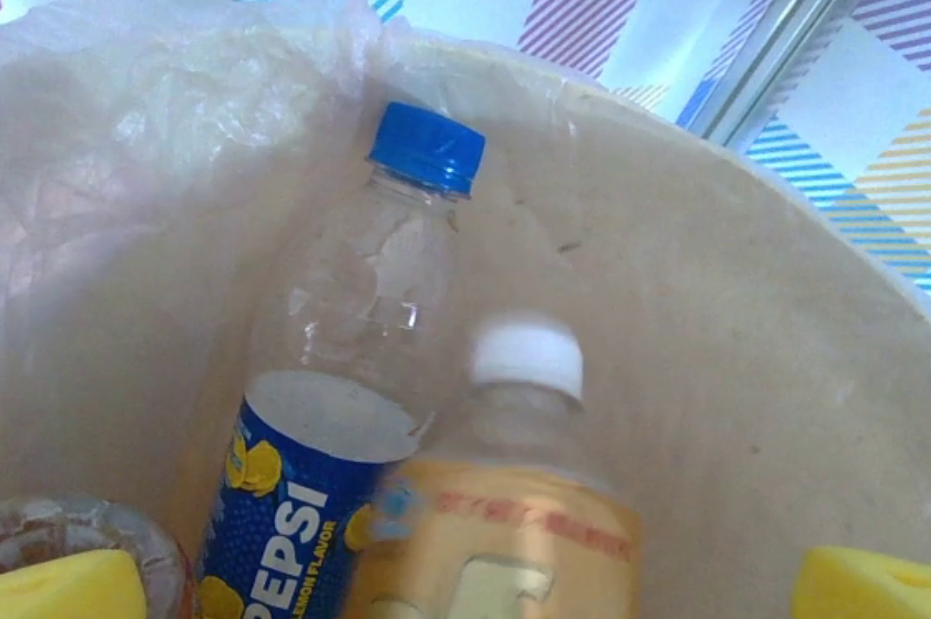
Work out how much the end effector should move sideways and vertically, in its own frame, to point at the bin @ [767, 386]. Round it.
9 cm to the right, 3 cm down

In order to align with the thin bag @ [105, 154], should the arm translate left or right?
left

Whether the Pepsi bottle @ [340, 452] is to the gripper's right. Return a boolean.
false

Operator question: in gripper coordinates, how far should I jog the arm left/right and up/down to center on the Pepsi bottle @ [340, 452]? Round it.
3 cm to the left, 4 cm down

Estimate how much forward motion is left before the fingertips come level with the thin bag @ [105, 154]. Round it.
7 cm

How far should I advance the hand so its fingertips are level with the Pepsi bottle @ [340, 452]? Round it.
8 cm

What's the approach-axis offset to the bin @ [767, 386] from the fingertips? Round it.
11 cm

